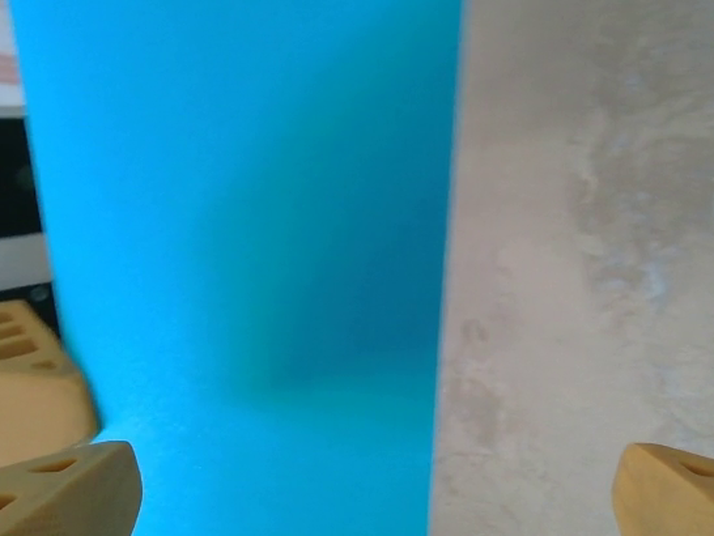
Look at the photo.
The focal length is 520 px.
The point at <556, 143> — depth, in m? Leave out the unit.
0.295

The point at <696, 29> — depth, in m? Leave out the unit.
0.217

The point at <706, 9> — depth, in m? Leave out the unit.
0.213

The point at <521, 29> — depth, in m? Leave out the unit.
0.329

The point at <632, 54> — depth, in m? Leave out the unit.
0.247

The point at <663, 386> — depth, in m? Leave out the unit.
0.223

